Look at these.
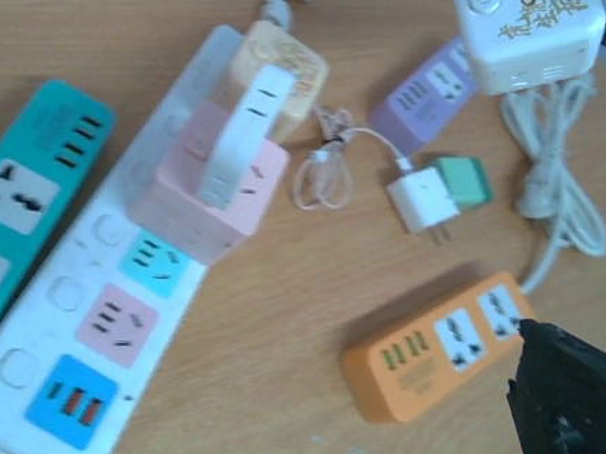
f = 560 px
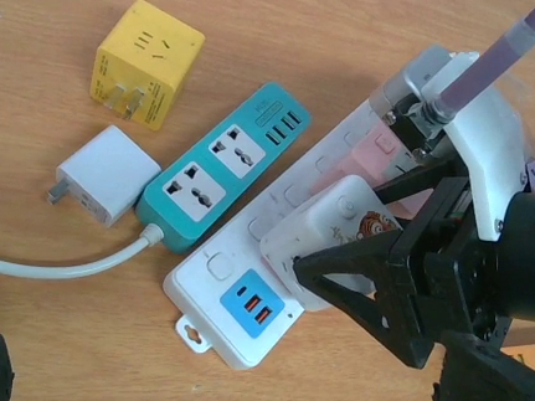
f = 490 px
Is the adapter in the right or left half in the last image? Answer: left
